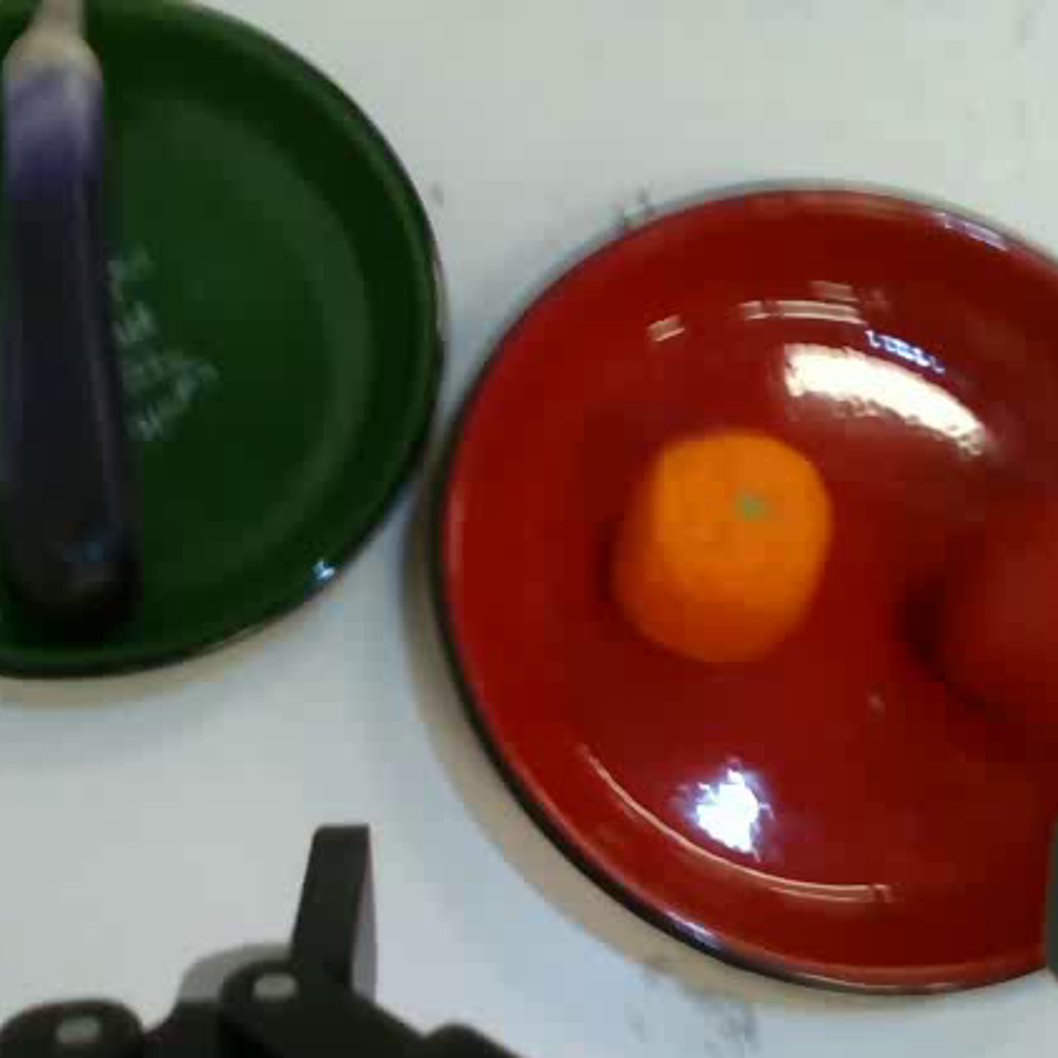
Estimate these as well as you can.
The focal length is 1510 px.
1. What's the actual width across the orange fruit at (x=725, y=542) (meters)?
0.057 m
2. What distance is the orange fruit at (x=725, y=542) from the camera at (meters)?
0.420 m
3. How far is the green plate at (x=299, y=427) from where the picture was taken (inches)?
18.6 in
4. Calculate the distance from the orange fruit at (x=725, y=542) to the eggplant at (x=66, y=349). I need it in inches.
7.7 in
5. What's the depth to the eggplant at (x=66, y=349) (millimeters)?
436 mm
